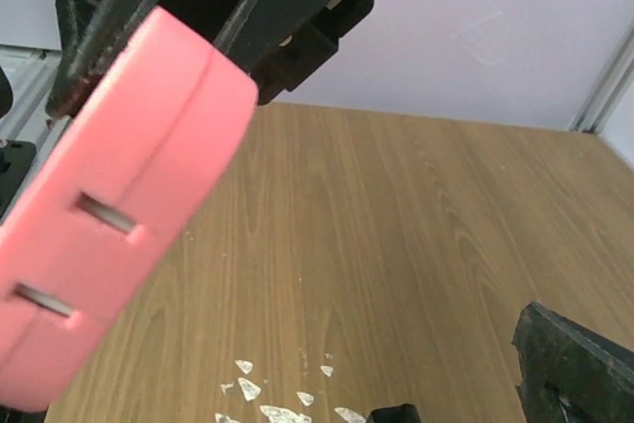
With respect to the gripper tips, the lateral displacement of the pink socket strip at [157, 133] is 1.4 cm to the left.
